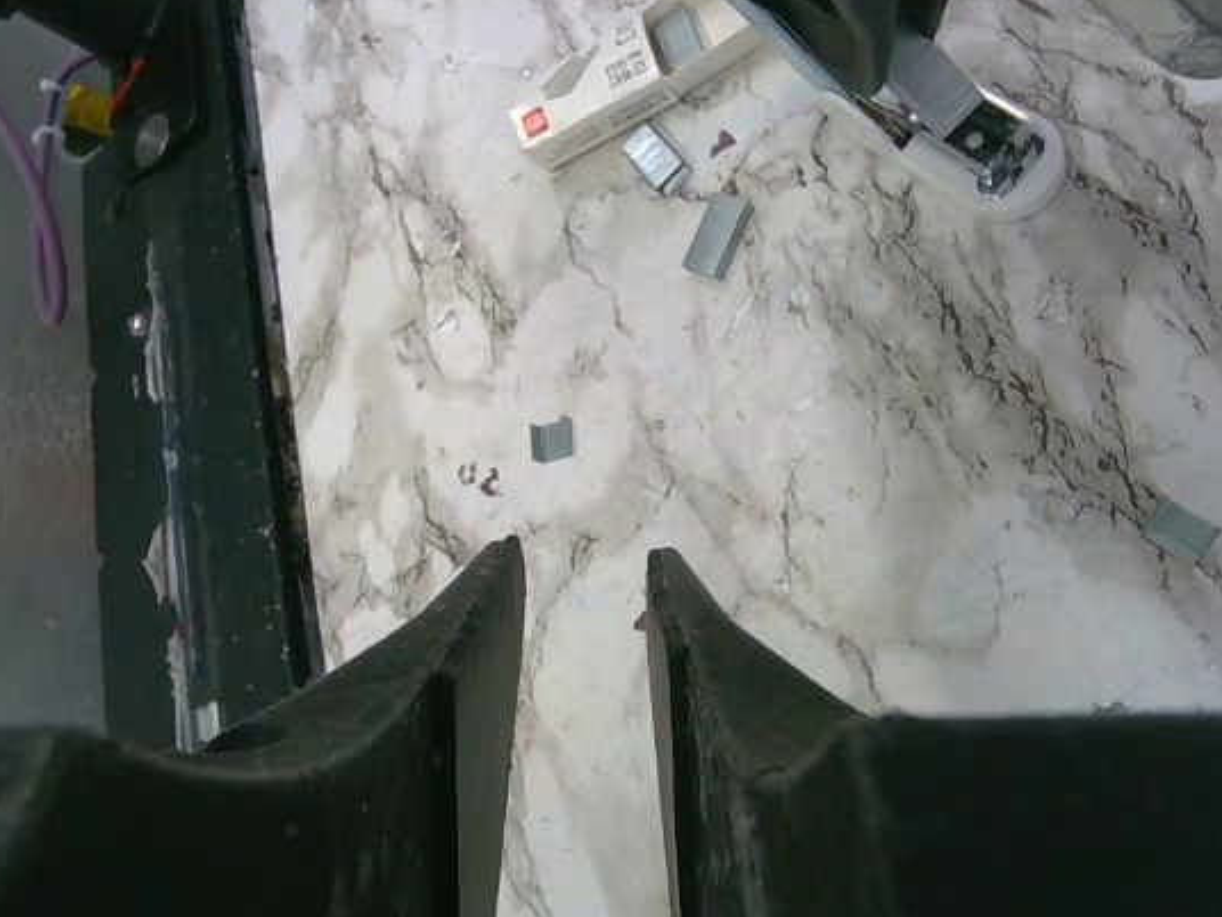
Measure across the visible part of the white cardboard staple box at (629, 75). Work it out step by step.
Real span ~ 2.8 cm
Endpoints: (605, 39), (655, 112)
Span in the image = sqrt((655 - 605)**2 + (112 - 39)**2) = 88 px
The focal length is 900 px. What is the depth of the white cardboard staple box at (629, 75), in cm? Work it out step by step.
Distance from the camera = focal length * real span / span in the image = 900 * 2.8 / 88 = 28.6 cm
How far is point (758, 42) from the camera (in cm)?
28.1
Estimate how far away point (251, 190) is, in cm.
42.7
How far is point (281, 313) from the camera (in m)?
0.393
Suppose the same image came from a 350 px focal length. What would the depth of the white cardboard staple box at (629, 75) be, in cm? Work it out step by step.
Distance from the camera = focal length * real span / span in the image = 350 * 2.8 / 88 = 11.1 cm
